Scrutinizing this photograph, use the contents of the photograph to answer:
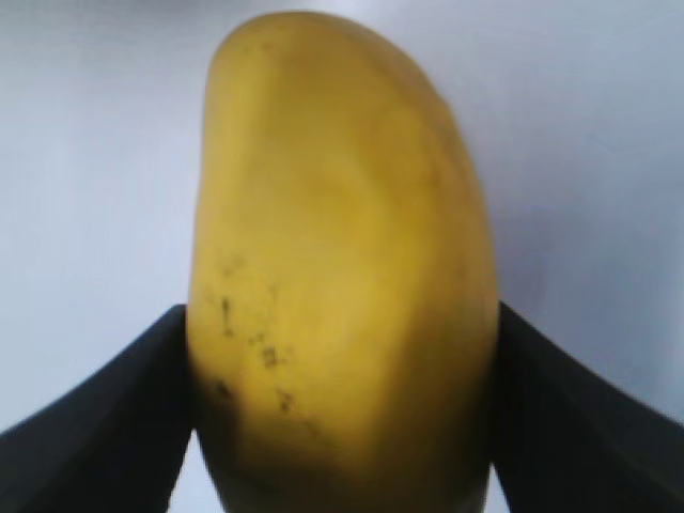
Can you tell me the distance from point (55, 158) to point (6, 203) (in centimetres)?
2.0

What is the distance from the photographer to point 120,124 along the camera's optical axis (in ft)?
0.43

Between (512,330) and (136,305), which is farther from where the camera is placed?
(136,305)

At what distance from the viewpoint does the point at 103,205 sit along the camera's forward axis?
0.14 meters

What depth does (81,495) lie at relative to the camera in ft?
0.22

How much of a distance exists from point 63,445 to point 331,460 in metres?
0.04

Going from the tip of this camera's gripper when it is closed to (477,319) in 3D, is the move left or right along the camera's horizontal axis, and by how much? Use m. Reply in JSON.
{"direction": "right", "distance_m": 0.023}

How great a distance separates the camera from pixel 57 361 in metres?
0.16

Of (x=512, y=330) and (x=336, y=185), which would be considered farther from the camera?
(x=512, y=330)

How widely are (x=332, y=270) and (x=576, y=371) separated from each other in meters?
0.05

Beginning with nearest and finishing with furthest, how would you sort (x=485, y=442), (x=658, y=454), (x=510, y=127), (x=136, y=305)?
(x=658, y=454) < (x=485, y=442) < (x=510, y=127) < (x=136, y=305)

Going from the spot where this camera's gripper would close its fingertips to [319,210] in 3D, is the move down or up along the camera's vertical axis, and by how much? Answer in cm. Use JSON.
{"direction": "up", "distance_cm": 2.9}

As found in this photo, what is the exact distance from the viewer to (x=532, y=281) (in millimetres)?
134

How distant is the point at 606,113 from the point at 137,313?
131 mm

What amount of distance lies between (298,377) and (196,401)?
0.091 ft

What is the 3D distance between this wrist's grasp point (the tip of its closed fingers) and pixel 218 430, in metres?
0.04

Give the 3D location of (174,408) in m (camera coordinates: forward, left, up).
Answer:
(0.102, 0.033, -0.033)

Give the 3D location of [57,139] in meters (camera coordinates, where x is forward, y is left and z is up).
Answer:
(0.133, 0.072, 0.025)

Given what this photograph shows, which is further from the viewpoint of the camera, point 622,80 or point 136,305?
point 136,305

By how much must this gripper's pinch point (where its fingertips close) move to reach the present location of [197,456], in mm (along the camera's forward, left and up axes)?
(44, 45, -43)

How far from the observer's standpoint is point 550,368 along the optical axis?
0.09 metres

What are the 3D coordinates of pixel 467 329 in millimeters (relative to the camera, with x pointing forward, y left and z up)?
(84, -20, -15)

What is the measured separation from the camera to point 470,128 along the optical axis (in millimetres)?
122

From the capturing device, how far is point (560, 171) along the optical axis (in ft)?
0.41

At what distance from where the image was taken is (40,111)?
13.1 cm

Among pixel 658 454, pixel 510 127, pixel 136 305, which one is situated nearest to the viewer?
pixel 658 454

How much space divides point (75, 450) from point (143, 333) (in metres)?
0.04
